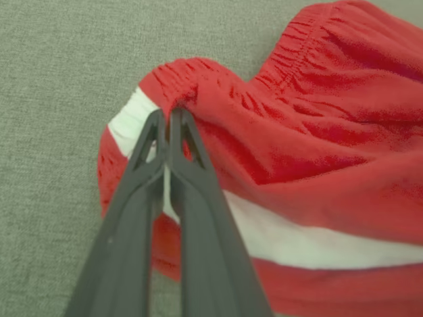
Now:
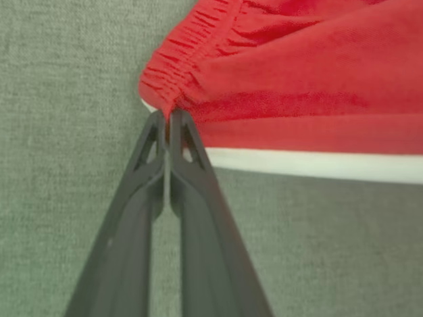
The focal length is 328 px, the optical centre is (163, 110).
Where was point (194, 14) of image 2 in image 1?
hidden
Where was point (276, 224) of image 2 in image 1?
out of view
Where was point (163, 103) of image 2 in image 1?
moved
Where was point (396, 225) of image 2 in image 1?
out of view
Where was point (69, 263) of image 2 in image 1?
out of view
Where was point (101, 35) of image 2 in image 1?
hidden
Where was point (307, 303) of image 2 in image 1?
out of view
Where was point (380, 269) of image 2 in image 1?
out of view
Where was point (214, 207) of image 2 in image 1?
on the gripper
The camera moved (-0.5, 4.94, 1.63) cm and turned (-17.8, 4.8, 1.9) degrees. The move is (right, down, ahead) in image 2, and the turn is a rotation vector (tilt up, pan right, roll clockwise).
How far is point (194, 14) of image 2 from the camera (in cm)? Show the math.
In image 1: hidden, so can't triangulate
Depth ≈ 13.6 cm
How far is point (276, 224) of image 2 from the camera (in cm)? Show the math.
In image 1: out of view, so can't triangulate
Depth ≈ 12.9 cm
